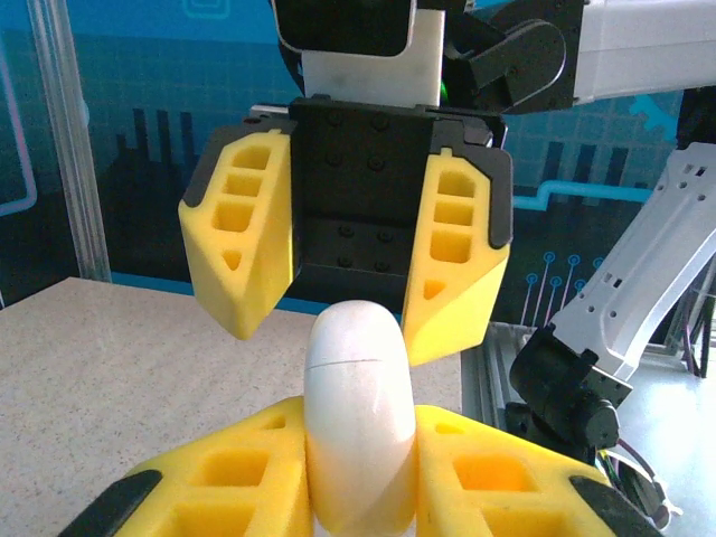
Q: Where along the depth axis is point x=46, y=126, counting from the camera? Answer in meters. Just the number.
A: 0.709
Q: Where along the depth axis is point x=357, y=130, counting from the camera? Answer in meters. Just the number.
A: 0.152
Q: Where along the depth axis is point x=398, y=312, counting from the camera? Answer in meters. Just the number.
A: 0.751
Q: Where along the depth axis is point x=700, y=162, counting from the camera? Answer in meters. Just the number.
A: 0.336
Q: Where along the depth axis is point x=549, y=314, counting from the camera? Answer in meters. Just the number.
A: 0.698
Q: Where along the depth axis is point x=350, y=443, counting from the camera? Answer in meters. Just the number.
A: 0.069
